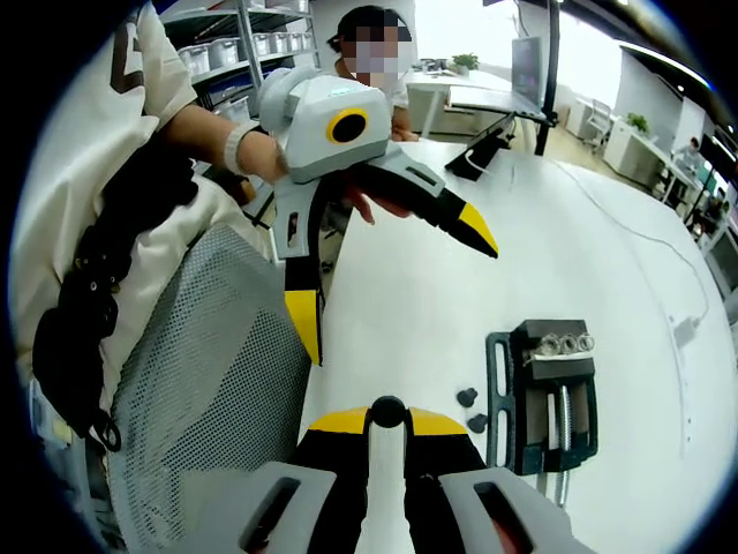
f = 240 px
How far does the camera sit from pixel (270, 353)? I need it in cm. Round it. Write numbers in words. twenty-four centimetres
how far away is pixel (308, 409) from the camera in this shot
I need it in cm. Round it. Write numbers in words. twenty-two centimetres
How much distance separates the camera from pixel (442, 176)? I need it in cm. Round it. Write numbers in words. forty-three centimetres
